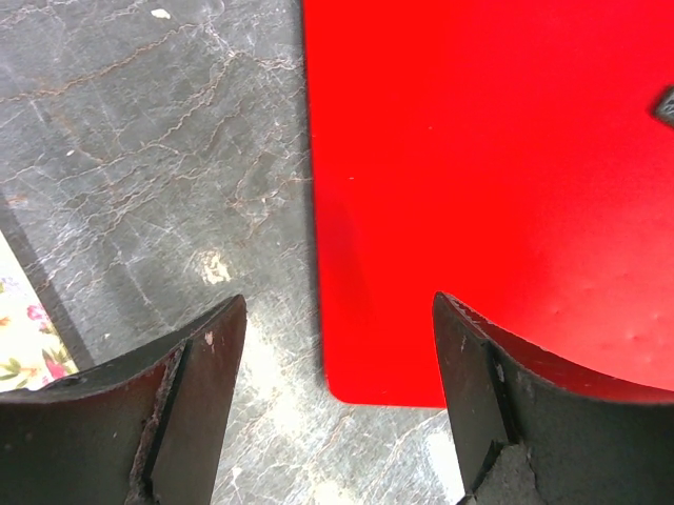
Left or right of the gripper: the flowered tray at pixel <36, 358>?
left
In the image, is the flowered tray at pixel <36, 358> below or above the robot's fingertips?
below
